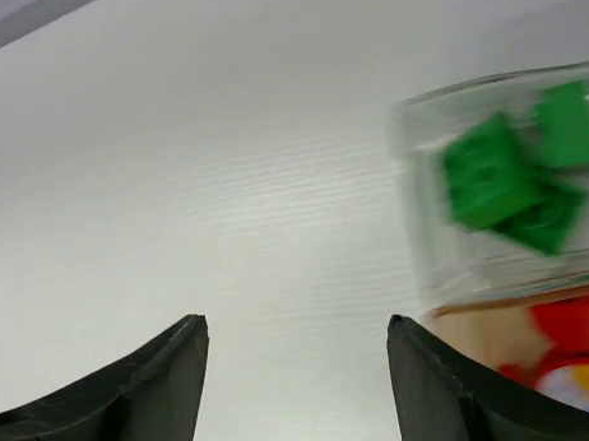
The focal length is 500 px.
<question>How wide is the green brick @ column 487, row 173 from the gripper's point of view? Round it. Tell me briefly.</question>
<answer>3 centimetres or so.</answer>
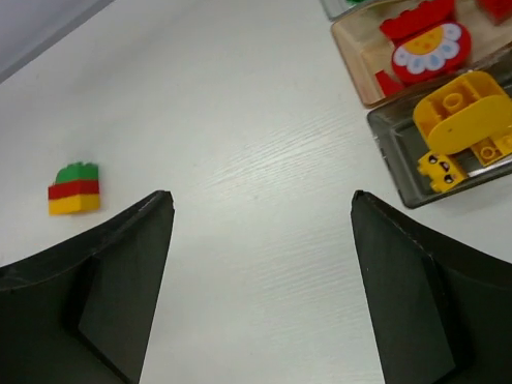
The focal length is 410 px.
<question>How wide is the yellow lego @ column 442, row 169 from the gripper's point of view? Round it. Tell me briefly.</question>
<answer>3 centimetres or so.</answer>
